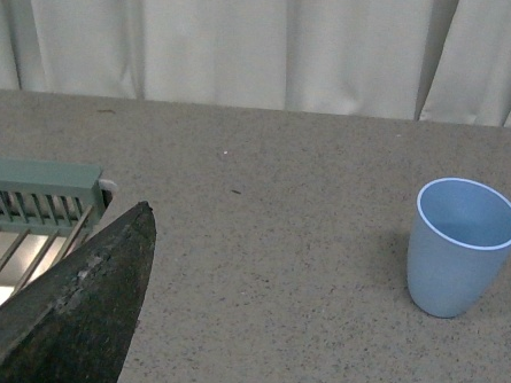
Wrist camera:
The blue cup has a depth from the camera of 40.1 cm.
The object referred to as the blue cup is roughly 11.7 cm long.
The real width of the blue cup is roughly 7.1 cm.
